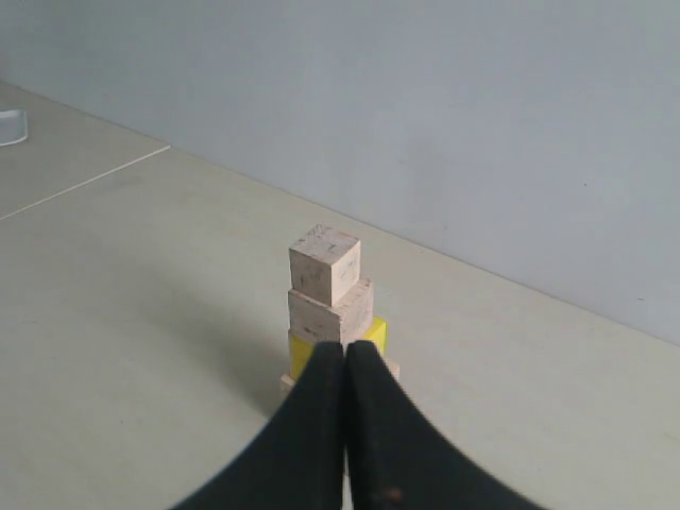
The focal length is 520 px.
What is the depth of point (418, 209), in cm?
76.1
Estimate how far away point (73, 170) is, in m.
0.98
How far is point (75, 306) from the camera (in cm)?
67.6
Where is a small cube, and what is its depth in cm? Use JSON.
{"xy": [326, 255], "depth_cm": 40.1}
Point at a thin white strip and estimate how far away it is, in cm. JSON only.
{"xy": [166, 148], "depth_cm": 106.5}
